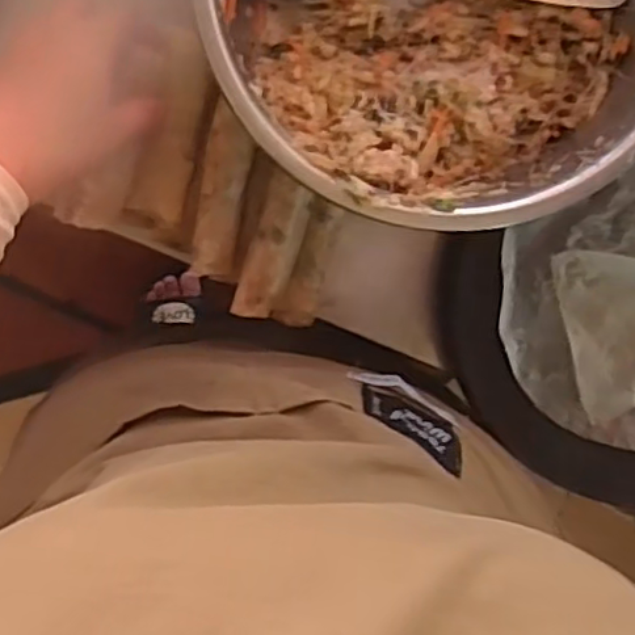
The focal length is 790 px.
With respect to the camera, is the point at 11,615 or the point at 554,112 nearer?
the point at 11,615

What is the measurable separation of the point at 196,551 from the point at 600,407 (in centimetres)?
38.4

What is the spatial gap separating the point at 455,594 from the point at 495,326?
32.4cm

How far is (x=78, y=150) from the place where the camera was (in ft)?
1.213

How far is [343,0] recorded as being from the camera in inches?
19.14

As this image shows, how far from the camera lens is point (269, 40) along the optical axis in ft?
1.623

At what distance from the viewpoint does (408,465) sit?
34.5cm

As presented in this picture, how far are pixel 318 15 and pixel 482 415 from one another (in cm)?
27.6

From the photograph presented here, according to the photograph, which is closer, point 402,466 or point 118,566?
point 118,566

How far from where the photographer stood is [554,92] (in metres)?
0.485

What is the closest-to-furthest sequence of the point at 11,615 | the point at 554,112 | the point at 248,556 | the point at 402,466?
the point at 11,615, the point at 248,556, the point at 402,466, the point at 554,112

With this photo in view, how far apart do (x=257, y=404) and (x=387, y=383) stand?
0.327ft

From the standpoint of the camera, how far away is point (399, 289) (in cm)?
54.5

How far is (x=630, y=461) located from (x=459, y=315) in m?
0.147

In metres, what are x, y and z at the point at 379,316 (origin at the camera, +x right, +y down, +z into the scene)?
(0.040, -0.001, 0.548)

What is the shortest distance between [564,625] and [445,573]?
0.097 feet

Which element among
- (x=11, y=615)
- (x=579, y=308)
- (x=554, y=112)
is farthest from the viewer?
(x=579, y=308)

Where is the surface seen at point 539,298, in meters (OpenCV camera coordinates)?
(0.137, -0.013, 0.525)

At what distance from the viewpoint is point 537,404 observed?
53.5 centimetres

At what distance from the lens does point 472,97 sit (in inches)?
18.25

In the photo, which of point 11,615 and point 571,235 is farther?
point 571,235

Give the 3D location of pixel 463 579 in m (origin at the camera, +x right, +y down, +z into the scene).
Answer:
(0.037, 0.069, 0.220)

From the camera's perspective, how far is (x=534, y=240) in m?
0.517
